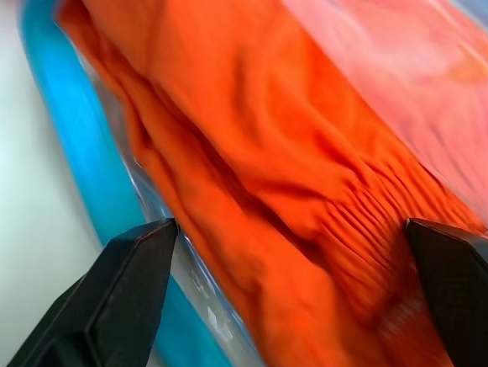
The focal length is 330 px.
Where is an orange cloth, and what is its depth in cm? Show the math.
Pixel: (293, 189)
Edges: (196, 246), (385, 126)
Apparent size = √((385 - 196)² + (246 - 126)²) = 224 px
Physical size ≈ 6.9 cm
Depth = focal length × physical size / apparent size = 330 × 6.9 / 224 = 10.2 cm
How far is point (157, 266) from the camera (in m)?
0.085
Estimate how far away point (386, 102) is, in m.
0.110
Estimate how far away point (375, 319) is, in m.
0.094
